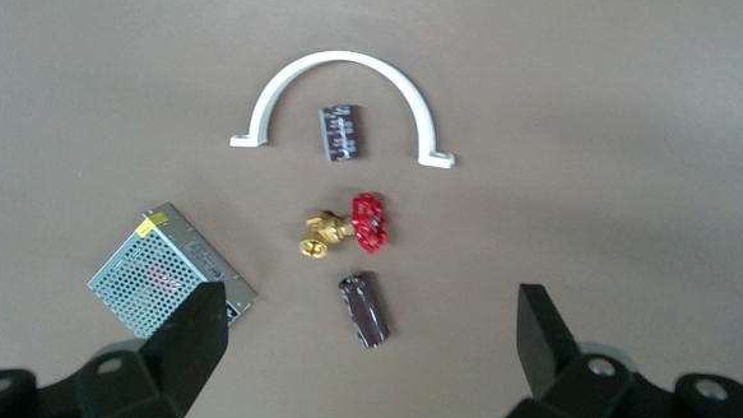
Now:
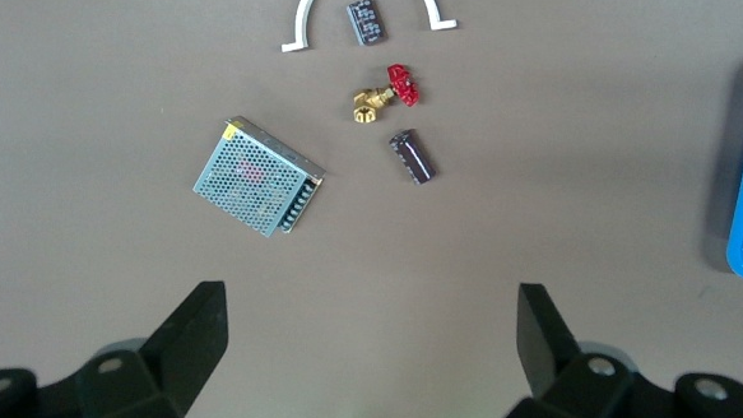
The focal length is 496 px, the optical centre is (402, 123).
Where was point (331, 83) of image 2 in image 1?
[285, 192]
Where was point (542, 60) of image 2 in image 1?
[552, 228]
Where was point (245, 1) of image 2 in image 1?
[202, 70]
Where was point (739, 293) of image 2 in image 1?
out of view
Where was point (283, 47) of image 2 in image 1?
[232, 140]
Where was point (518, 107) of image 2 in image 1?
[509, 278]
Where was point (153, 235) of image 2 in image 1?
[37, 316]
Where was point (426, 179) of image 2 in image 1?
[375, 338]
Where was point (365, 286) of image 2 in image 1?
out of view
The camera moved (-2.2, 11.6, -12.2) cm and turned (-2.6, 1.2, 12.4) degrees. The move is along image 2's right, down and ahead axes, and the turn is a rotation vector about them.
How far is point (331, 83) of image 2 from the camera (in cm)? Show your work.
Same point in image 1: (285, 192)
Lens distortion: small
Corrected for the turn = (285, 192) rotated by (2.6, -1.2, -12.4) degrees = (290, 194)
Parallax in y = 194 - 83 = 111 px
Pixels from centre = 194 - 123 = 71 px
Depth = (focal length * move down - pixels from centre * move ahead) / parallax = (496 * 11.6 - 71 * (-12.2)) / 111 = (5753.6 - (-866.2)) / 111 = 6619.8 / 111 = 59.6 cm
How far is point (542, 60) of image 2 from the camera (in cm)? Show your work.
Same point in image 1: (552, 228)
Lens distortion: small
Corrected for the turn = (552, 228) rotated by (2.6, -1.2, -12.4) degrees = (556, 171)
Parallax in y = 171 - 60 = 111 px
Pixels from centre = 171 - 123 = 48 px
Depth = (focal length * move down - pixels from centre * move ahead) / parallax = (496 * 11.6 - 48 * (-12.2)) / 111 = (5753.6 - (-585.6)) / 111 = 6339.2 / 111 = 57.1 cm
